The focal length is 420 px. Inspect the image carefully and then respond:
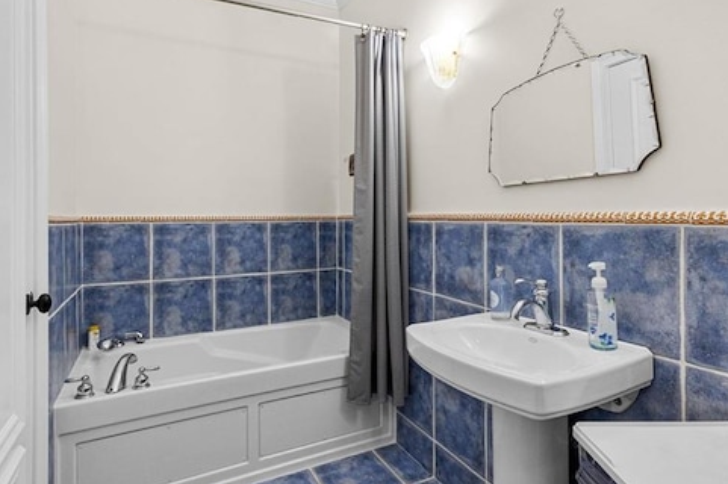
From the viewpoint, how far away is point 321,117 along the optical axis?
2736 mm

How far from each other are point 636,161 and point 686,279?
33 cm

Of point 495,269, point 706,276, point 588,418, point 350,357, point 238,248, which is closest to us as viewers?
point 706,276

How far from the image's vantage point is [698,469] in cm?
80

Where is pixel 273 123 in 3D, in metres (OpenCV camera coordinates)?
(-0.57, -0.75, 2.60)

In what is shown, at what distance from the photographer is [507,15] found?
1.50 meters

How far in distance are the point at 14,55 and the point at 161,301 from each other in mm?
1488

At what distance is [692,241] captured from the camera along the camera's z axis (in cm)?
104

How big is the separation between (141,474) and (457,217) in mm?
1637

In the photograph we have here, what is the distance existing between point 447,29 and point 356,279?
119 cm

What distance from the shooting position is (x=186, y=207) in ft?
7.88

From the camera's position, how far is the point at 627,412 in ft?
3.94

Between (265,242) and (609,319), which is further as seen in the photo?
(265,242)

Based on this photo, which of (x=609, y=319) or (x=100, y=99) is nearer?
(x=609, y=319)

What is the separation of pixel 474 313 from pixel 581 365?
23.9 inches

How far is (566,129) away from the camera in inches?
53.2

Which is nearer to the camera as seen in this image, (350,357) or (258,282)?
(350,357)

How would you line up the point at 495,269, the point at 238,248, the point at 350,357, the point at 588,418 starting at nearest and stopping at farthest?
the point at 588,418 → the point at 495,269 → the point at 350,357 → the point at 238,248

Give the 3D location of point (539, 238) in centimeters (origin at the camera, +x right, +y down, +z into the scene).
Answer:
(59, -2, 143)

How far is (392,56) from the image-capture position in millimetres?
1973

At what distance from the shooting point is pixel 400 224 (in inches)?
78.6

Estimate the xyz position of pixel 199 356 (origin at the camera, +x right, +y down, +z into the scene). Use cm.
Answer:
(-91, 62, 238)

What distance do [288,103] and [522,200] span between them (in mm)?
1701
